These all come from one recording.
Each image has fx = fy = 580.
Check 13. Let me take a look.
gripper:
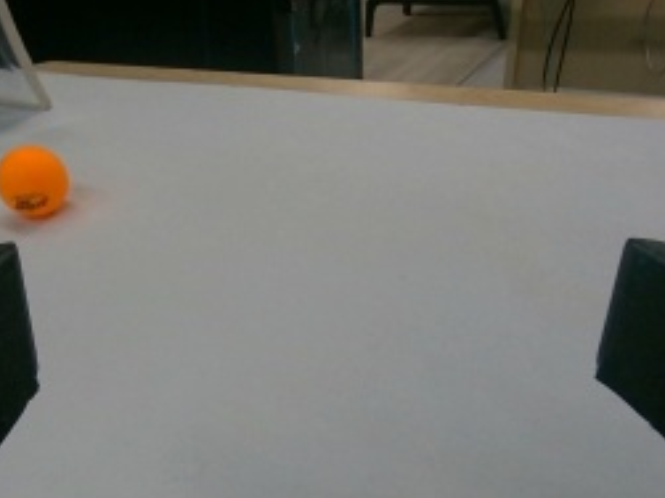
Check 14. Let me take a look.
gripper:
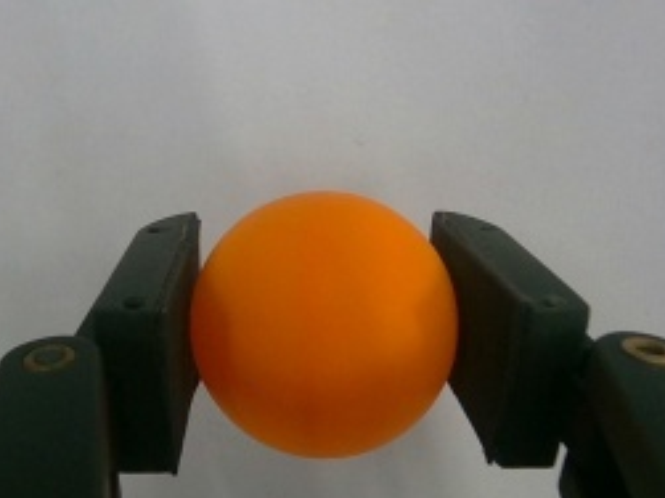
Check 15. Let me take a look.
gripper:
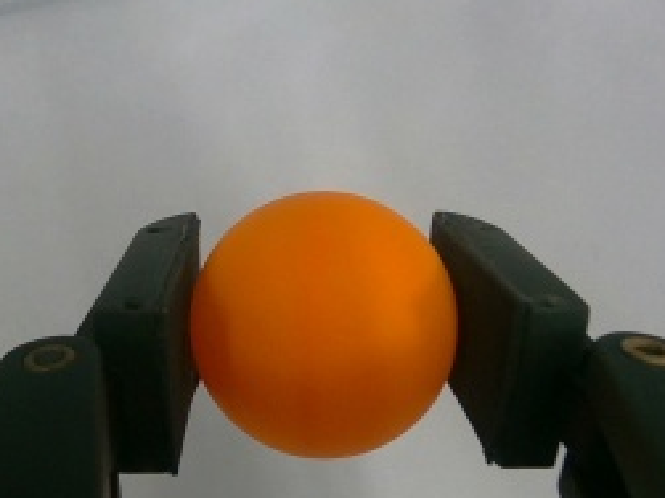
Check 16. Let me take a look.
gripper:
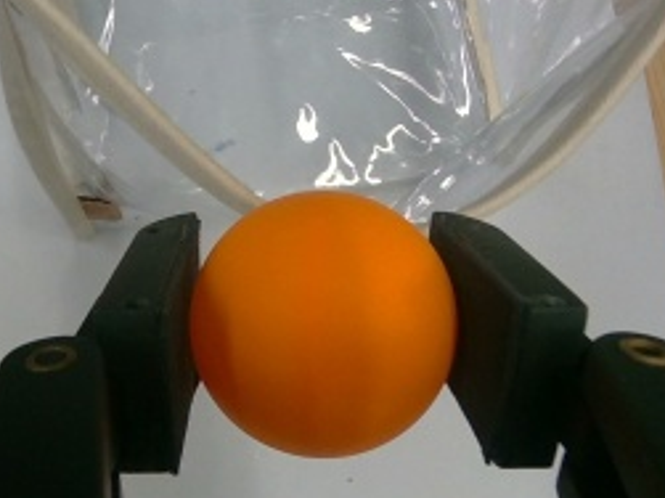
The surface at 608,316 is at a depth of 34.0 cm.
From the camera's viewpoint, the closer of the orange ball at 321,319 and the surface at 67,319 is the orange ball at 321,319.
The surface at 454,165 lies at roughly 34.0 cm from the camera.
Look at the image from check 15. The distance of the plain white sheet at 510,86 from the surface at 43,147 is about 15.7 cm.
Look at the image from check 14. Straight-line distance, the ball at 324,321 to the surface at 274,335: 0.8 cm.
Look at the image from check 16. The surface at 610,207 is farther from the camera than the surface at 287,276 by 26.0 cm.
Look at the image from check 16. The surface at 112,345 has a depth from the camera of 7.3 cm.
